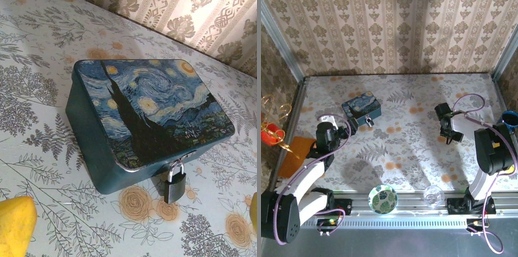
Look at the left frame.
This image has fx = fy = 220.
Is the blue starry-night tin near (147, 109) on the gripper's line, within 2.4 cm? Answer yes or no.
yes

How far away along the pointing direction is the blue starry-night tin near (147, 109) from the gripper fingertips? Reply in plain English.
14 cm.

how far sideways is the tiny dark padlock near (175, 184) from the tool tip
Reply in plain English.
Approximately 4 cm right.

